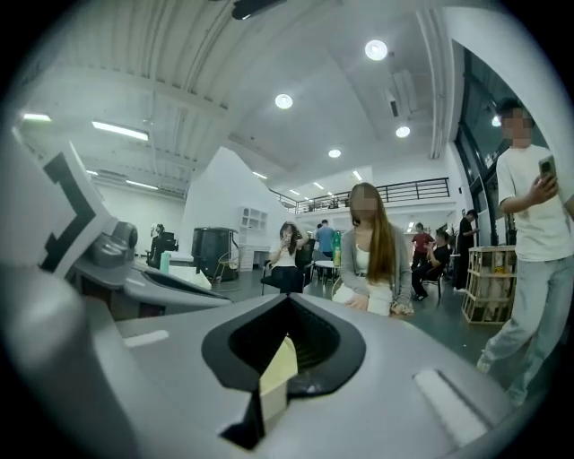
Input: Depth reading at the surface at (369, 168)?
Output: I'd estimate 5.7 meters.
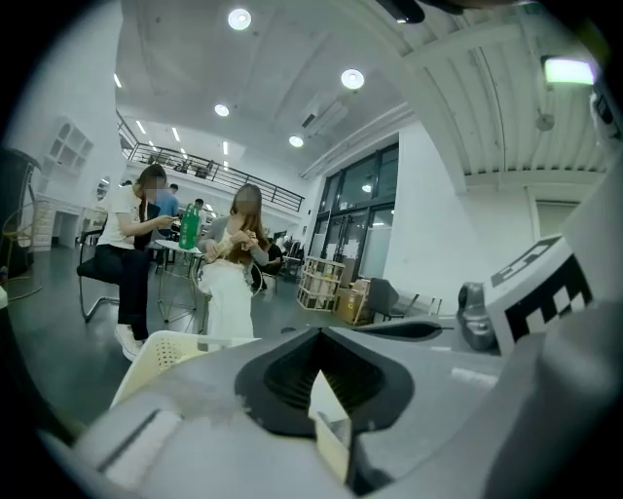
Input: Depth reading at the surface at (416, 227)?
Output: I'd estimate 2.2 meters.
